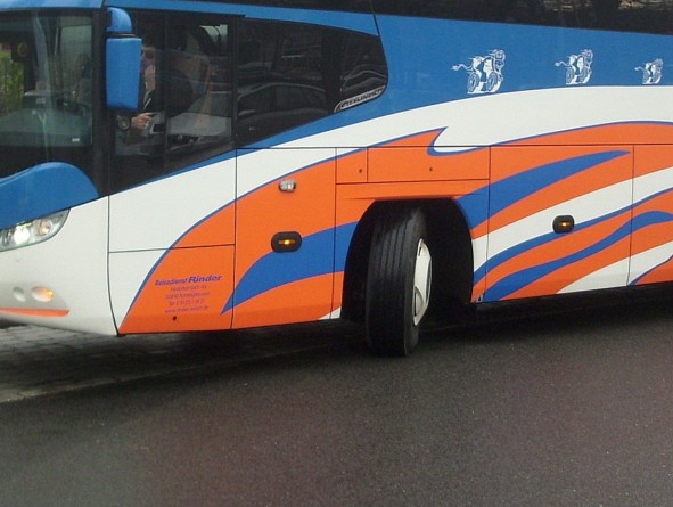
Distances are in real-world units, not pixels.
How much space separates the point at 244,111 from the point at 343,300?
64.0 inches

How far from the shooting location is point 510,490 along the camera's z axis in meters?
5.80

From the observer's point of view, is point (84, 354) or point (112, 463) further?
point (84, 354)

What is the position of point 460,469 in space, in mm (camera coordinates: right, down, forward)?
(610, 1055, 6140)

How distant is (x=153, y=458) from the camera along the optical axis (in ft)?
20.9

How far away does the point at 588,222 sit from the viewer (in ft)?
33.2

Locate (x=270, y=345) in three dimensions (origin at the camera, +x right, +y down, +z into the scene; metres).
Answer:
(-0.50, 0.70, 9.68)

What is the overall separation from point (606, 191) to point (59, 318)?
15.8ft

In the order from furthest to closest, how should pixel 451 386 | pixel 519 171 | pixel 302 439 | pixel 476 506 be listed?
1. pixel 519 171
2. pixel 451 386
3. pixel 302 439
4. pixel 476 506

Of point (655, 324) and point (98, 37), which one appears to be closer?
point (98, 37)

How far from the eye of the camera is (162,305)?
25.6 feet

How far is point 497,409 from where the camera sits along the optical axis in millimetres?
7434

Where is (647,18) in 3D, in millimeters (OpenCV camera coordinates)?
(2663, -2005, 10377)

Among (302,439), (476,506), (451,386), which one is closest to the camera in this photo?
(476,506)

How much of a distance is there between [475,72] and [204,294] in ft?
9.15

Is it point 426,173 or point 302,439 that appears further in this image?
point 426,173

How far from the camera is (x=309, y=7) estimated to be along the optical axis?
8.30 m

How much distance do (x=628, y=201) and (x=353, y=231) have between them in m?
2.88

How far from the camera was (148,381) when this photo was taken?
827 cm

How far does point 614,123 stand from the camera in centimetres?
1021

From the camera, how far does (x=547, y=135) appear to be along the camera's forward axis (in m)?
9.76

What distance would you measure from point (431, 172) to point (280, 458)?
3.29 m

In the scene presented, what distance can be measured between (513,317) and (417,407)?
391 centimetres
